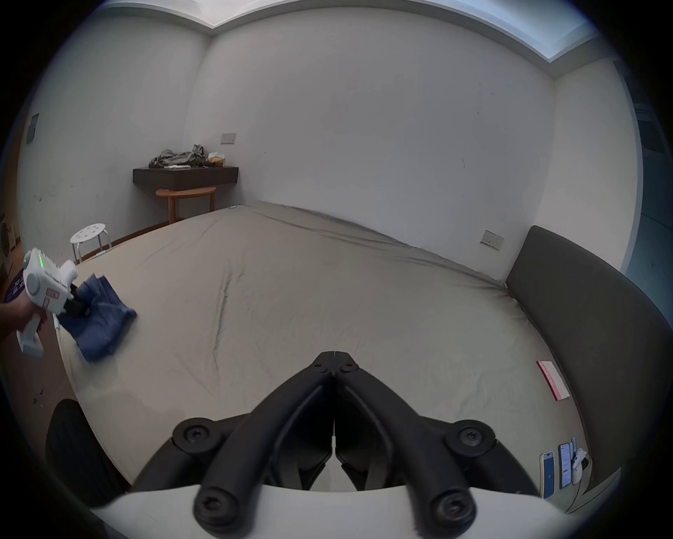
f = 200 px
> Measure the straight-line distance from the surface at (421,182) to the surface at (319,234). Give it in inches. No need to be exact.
about 29 in
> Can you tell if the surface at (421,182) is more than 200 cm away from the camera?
no
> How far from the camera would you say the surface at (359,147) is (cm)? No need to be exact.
about 113 cm
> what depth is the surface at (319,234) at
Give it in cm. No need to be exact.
about 104 cm
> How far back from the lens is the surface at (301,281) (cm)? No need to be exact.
about 63 cm
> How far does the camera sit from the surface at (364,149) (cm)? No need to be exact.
about 112 cm
